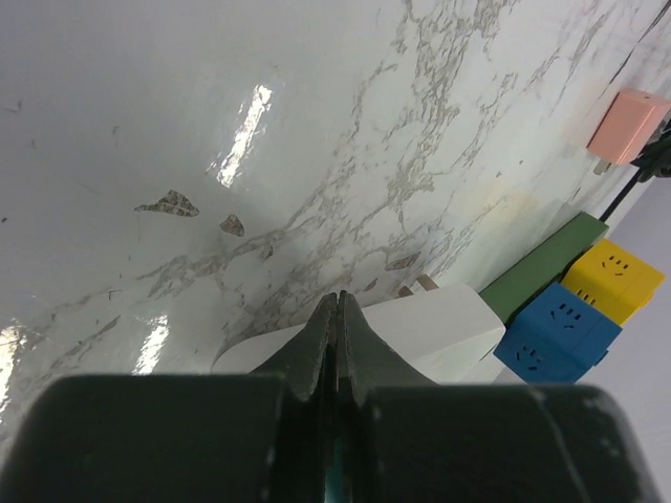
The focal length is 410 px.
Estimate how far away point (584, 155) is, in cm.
30.4
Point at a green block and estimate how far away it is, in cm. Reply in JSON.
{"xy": [527, 278], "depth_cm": 34.1}
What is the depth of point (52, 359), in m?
0.099
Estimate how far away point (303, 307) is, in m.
0.163
